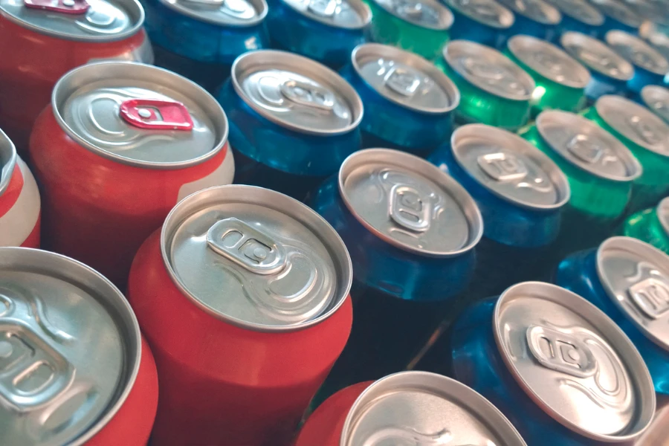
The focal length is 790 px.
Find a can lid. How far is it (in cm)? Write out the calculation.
Pixel: (256, 259)
Opposite edges: (163, 226), (348, 290)
Size in the image = sqrt((348 - 163)^2 + (290 - 226)^2) = 196 px
Physical size ≈ 5.6 cm
Depth = focal length * physical size / size in the image = 790 * 5.6 / 196 = 22.6 cm
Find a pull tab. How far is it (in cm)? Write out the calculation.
Pixel: (246, 246)
Opposite edges: (209, 228), (285, 265)
Size in the image = sqrt((285 - 209)^2 + (265 - 228)^2) = 85 px
Physical size ≈ 2.4 cm
Depth = focal length * physical size / size in the image = 790 * 2.4 / 85 = 22.3 cm
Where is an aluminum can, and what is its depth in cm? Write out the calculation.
Pixel: (398, 256)
Opposite edges: (382, 376), (406, 153)
Size in the image = sqrt((406 - 382)^2 + (376 - 153)^2) = 224 px
Physical size ≈ 7.6 cm
Depth = focal length * physical size / size in the image = 790 * 7.6 / 224 = 26.8 cm
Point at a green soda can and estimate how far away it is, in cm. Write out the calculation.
Pixel: (487, 85)
Opposite edges: (446, 45), (525, 123)
Size in the image = sqrt((525 - 446)^2 + (123 - 45)^2) = 111 px
Physical size ≈ 5.2 cm
Depth = focal length * physical size / size in the image = 790 * 5.2 / 111 = 37.0 cm
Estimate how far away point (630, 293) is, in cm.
28.8
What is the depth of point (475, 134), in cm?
33.2
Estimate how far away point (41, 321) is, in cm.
19.7
